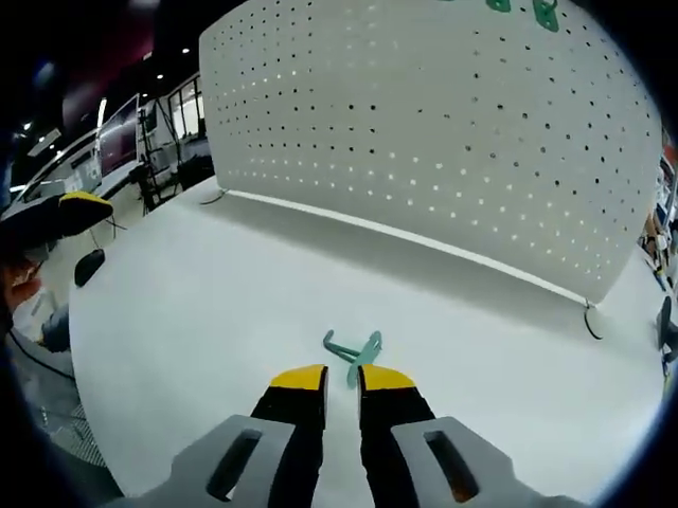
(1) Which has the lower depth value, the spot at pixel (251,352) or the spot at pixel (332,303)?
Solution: Closer: the spot at pixel (251,352)
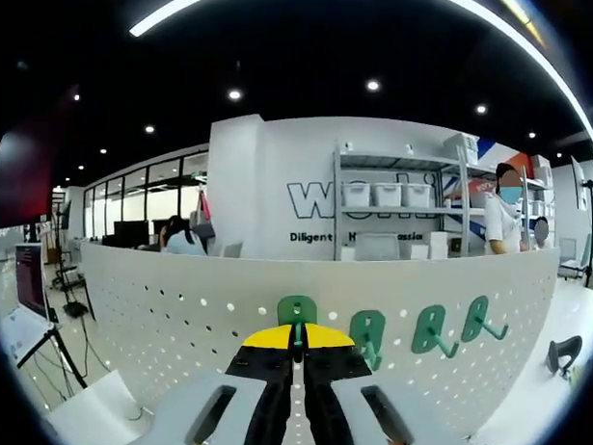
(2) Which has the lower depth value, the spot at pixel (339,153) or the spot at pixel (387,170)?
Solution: Closer: the spot at pixel (339,153)
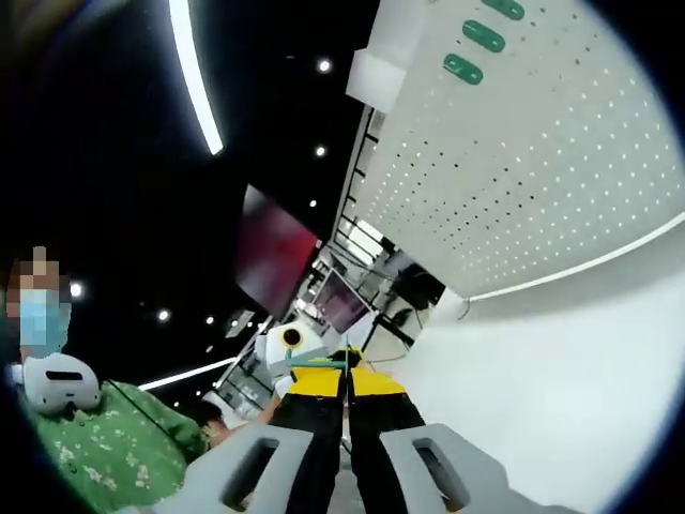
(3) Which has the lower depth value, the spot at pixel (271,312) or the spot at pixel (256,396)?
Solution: Closer: the spot at pixel (271,312)
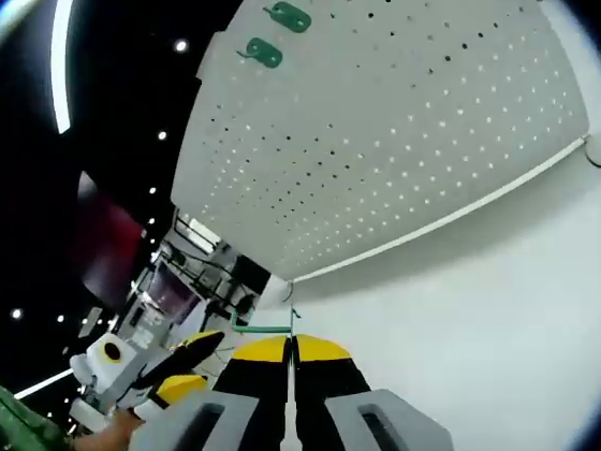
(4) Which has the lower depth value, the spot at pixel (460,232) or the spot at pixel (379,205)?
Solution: Closer: the spot at pixel (460,232)
